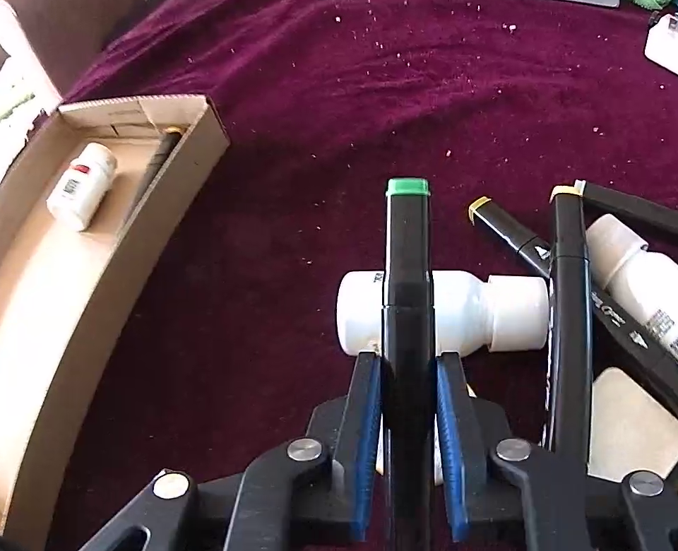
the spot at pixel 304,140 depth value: 25.2 centimetres
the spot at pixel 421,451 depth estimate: 10.6 centimetres
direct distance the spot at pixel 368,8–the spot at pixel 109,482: 37.8 centimetres
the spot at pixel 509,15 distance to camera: 27.4 centimetres
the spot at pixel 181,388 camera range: 19.2 centimetres
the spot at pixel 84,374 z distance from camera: 19.3 centimetres
